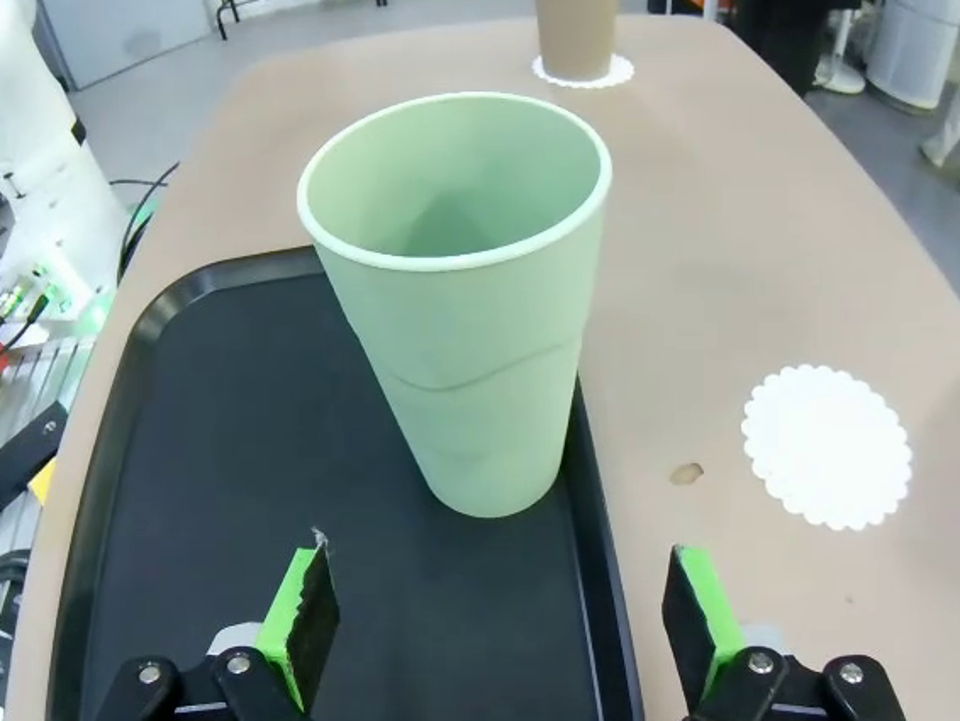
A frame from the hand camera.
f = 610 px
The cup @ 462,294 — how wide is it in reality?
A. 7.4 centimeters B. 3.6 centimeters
A
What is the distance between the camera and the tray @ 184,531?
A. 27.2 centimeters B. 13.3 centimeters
A
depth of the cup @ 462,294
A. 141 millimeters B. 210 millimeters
A
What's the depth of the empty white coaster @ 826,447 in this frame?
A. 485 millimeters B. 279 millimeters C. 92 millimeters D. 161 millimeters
B
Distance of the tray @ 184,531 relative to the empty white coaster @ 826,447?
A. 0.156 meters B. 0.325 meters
B
